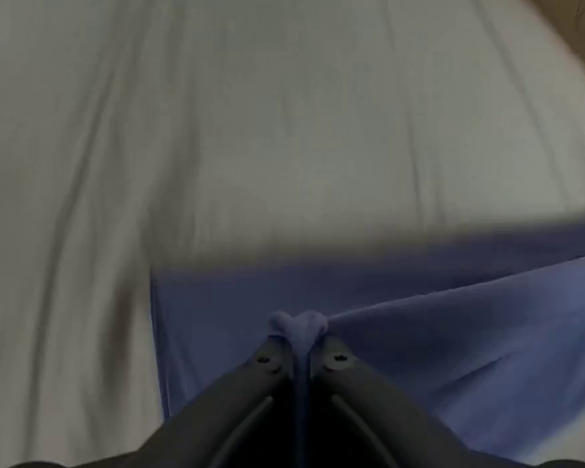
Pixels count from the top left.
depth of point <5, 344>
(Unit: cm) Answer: I'd say 17.0 centimetres.
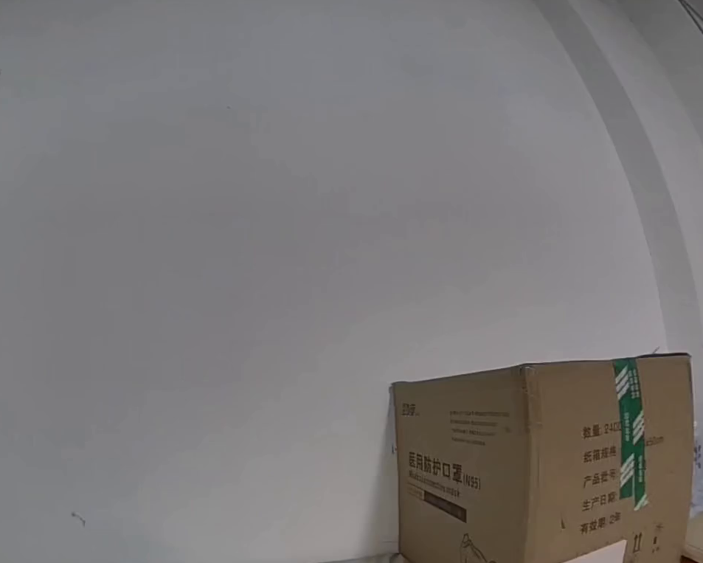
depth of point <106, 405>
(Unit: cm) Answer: I'd say 97.1 centimetres.
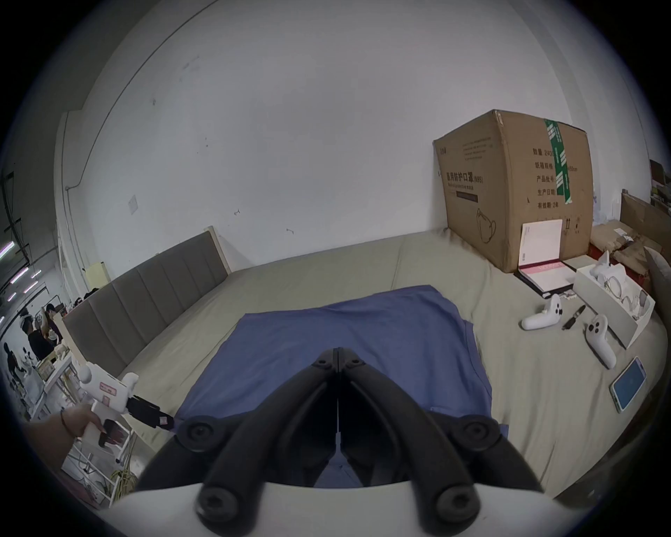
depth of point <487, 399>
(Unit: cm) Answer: I'd say 20.7 centimetres.
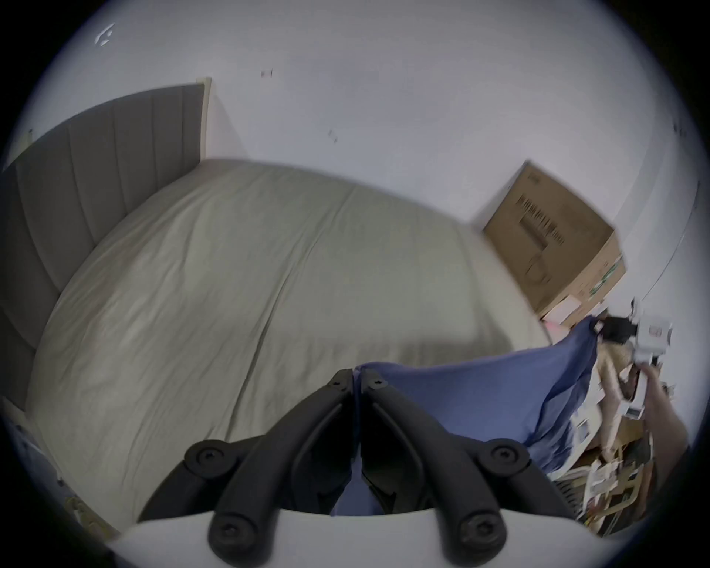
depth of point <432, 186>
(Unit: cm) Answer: I'd say 90.2 centimetres.
